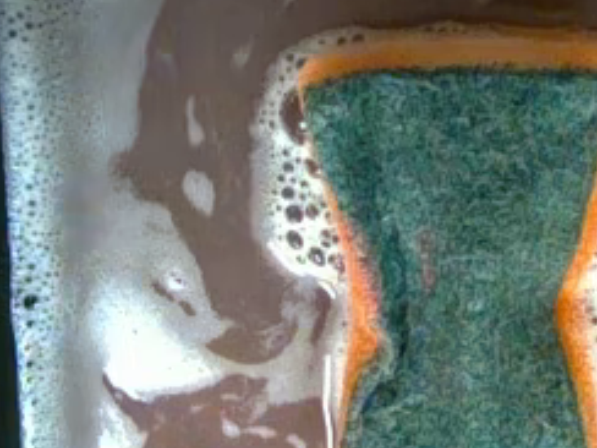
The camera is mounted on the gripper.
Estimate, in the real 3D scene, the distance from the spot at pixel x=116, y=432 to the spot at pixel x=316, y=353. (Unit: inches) 2.1 in.
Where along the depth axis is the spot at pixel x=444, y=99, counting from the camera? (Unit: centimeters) 12.3 cm.
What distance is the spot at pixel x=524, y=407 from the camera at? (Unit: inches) 5.3 in.
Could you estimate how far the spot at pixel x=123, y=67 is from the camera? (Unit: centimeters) 16.2 cm.
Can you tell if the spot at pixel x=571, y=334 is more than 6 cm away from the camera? Yes.
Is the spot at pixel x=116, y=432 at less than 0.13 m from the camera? No.
